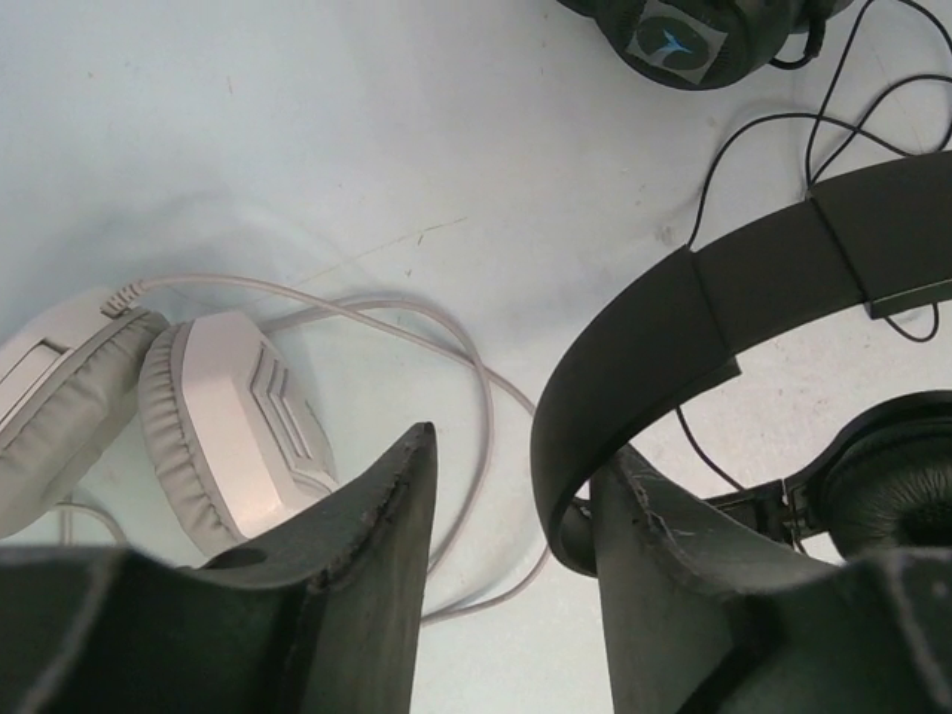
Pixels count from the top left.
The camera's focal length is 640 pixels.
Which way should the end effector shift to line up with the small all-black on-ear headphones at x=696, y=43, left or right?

Right.

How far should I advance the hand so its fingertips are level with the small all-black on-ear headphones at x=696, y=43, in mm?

223 mm.

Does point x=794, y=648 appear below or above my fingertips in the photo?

Below.

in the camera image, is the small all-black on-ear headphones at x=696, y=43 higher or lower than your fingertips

Higher.

